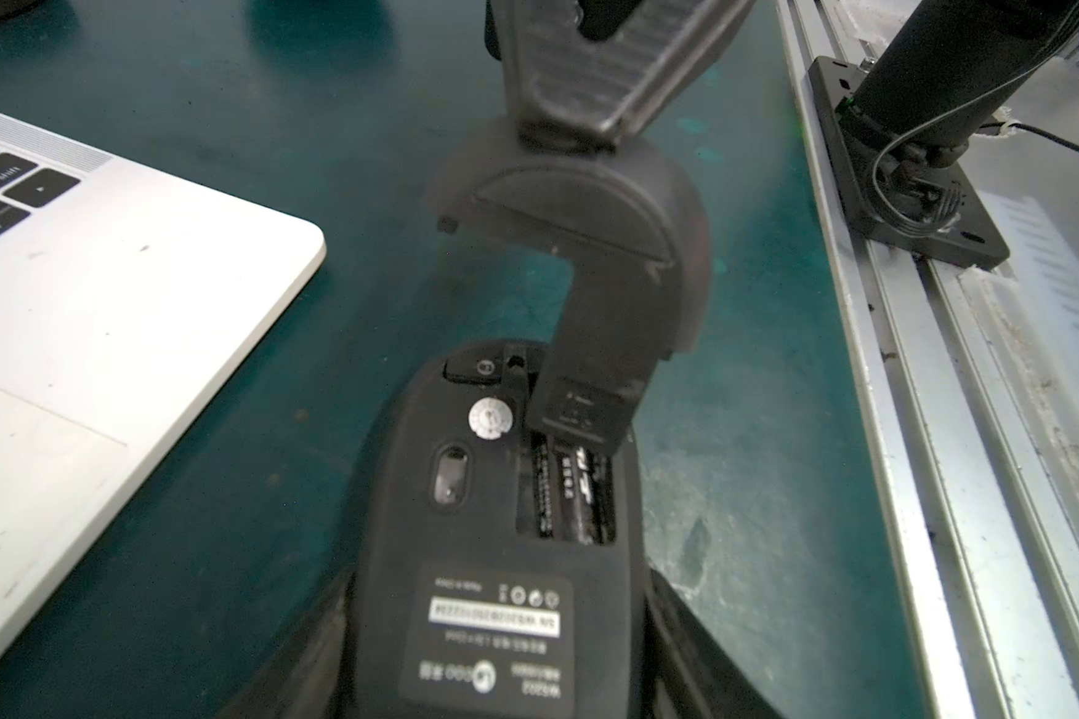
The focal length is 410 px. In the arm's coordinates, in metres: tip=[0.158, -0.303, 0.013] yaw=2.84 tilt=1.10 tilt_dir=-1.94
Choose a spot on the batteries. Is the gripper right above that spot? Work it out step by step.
Batteries: at (568, 492)
Going straight down, the gripper lands at: (500, 592)
Gap right in the picture ~ 0.010 m
Gap up in the picture ~ 0.015 m
Picture right, in the arm's axes = (cos(yaw), sin(yaw)) = (cos(2.84), sin(2.84)) = (-0.955, 0.297)
Picture up, in the arm's axes = (-sin(yaw), cos(yaw)) = (-0.297, -0.955)
Move = gap right * picture right + gap up * picture up = 0.010 * (-0.955, 0.297) + 0.015 * (-0.297, -0.955) = (-0.014, -0.011) m
Target = tip + move = (0.158, -0.303) + (-0.014, -0.011) = (0.144, -0.314) m
Distance to move = sqrt((-0.014)**2 + (-0.011)**2) = 0.018 m
Lined up (within 0.02 m)? 0.018 < 0.02, so yes
